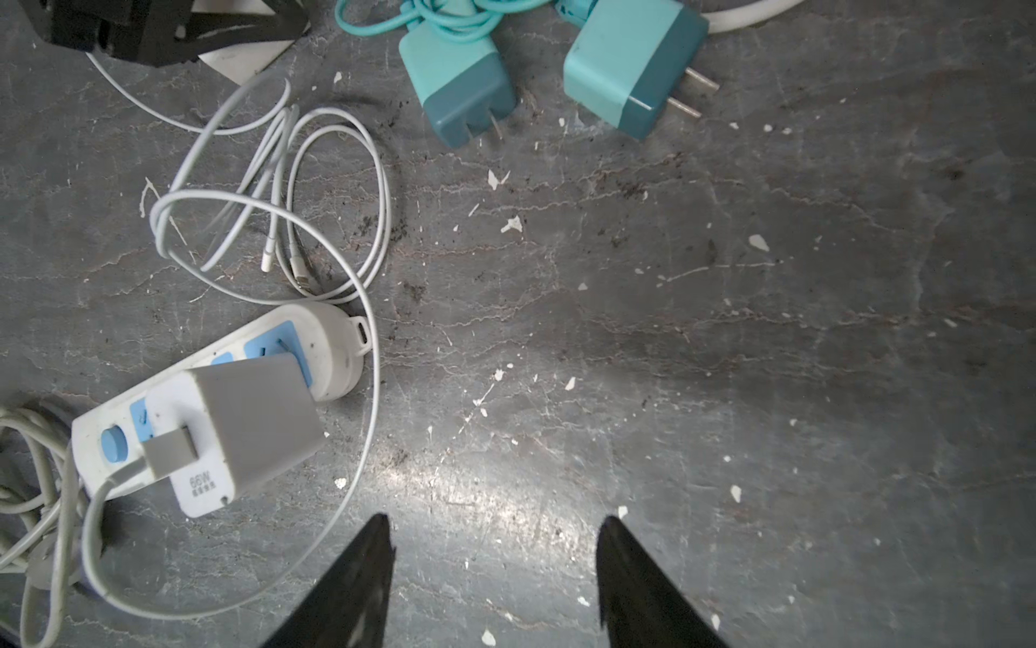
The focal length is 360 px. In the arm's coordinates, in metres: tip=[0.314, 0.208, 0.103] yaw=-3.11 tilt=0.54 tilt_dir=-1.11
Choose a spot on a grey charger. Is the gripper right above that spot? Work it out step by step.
Grey charger: at (240, 426)
Going straight down, the gripper lands at: (537, 432)
Gap right in the picture ≈ -0.108 m
Gap up in the picture ≈ 0.014 m
Picture right, in the arm's axes = (cos(yaw), sin(yaw)) = (cos(-3.11), sin(-3.11)) = (-1.000, -0.032)
Picture up, in the arm's axes = (-sin(yaw), cos(yaw)) = (0.032, -1.000)
Move = gap right · picture right + gap up · picture up = -0.108 · (-1.000, -0.032) + 0.014 · (0.032, -1.000) = (0.108, -0.011) m
Goal = tip + move = (0.314, 0.208) + (0.108, -0.011) = (0.422, 0.197) m
Distance to move = √(0.108² + (-0.011)²) = 0.109 m
Lined up (within 0.02 m)? 0.109 ≥ 0.02, so no
